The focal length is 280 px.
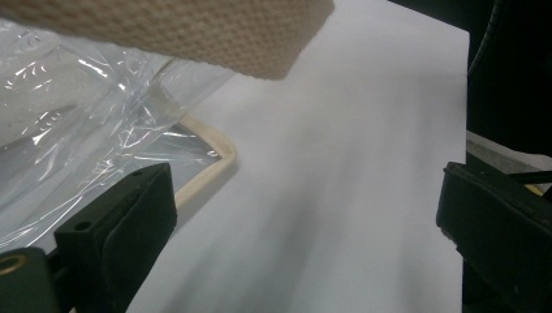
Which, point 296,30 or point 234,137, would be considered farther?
point 234,137

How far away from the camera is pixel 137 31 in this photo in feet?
0.140

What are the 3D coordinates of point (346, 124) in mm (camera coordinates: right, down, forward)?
(57, -26, 230)

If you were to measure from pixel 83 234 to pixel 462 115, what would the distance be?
32.8cm

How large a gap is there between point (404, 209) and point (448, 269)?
1.59 inches

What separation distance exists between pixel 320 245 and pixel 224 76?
6.23 inches

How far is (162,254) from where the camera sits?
0.129m

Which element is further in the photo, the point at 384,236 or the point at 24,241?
the point at 384,236

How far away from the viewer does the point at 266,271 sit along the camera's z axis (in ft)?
0.439

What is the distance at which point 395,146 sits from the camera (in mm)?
224

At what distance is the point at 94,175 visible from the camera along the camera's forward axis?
145 mm

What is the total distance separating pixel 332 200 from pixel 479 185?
107 millimetres

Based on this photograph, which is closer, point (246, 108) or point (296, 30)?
point (296, 30)

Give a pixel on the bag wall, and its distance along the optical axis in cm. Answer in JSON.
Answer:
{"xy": [80, 131], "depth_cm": 16.4}

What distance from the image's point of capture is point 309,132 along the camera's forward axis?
0.212 m

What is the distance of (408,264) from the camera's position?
15.4cm

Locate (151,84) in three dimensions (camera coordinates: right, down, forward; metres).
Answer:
(-0.091, -0.053, 0.206)

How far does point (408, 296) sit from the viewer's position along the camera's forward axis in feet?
0.461
